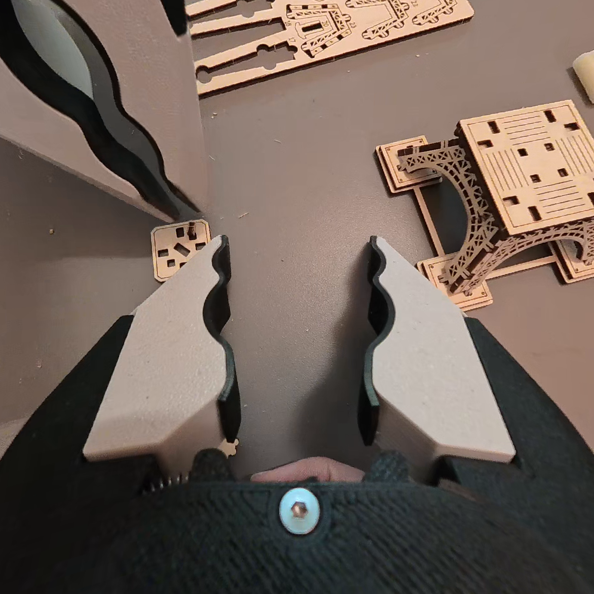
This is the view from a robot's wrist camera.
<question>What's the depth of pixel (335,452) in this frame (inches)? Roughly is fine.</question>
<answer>5 inches</answer>
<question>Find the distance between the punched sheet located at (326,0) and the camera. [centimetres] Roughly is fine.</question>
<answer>18 centimetres</answer>
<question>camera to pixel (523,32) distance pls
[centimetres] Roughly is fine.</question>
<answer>18 centimetres</answer>
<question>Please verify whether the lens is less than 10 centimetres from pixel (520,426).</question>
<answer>yes</answer>
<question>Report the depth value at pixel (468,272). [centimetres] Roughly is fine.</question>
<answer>13 centimetres</answer>
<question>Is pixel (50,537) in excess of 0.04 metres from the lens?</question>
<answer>yes</answer>
